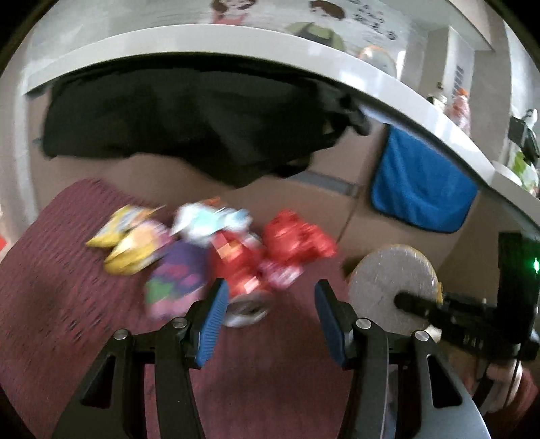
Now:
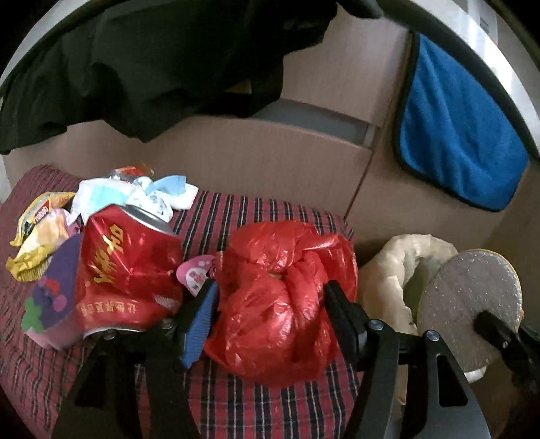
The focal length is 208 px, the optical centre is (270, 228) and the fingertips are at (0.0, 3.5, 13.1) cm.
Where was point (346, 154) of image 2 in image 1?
[340, 201]
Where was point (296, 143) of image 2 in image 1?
[312, 194]
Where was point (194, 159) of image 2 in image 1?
[251, 200]
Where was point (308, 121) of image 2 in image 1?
[320, 182]
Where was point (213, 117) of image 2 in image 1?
[267, 176]
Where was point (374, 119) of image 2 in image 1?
[359, 181]
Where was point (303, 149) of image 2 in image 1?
[315, 198]
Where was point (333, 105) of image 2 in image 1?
[335, 174]
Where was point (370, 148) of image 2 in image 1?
[355, 198]
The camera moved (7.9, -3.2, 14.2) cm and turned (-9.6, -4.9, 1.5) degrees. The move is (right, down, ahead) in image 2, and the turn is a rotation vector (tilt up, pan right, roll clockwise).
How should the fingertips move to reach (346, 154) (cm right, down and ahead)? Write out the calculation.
Match in image 1: (340, 201)
Lens distortion: small
Corrected for the turn = (340, 201) rotated by (9.6, 4.9, -1.5) degrees = (362, 161)
Disparity in x = 362 - 346 = 16 px
Pixels from centre = 362 - 270 = 92 px
Depth = (focal length × move right - pixels from centre × move ahead) / disparity = (208 × 7.9 - 92 × 14.2) / 16 = (1643.2 - 1306.4) / 16 = 336.8 / 16 = 21.1 cm
Right of the camera ≈ 8.5 cm
Down from the camera ≈ -8.3 cm
Offset = (right, down, depth) - fingertips = (8.5, -8.3, 21.1) - (0.0, 3.5, 13.1) = (8.5, -11.8, 8.0) cm
Between the fingers? no
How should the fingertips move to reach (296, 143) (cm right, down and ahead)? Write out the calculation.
Match in image 1: (312, 194)
Lens distortion: small
Corrected for the turn = (312, 194) rotated by (9.6, 4.9, -1.5) degrees = (332, 154)
Disparity in x = 332 - 296 = 36 px
Pixels from centre = 332 - 270 = 62 px
Depth = (focal length × move right - pixels from centre × move ahead) / disparity = (208 × 7.9 - 62 × 14.2) / 36 = (1643.2 - 880.4) / 36 = 762.8 / 36 = 21.2 cm
Right of the camera ≈ 2.8 cm
Down from the camera ≈ -9.2 cm
Offset = (right, down, depth) - fingertips = (2.8, -9.2, 21.2) - (0.0, 3.5, 13.1) = (2.8, -12.7, 8.1) cm
Between the fingers? no
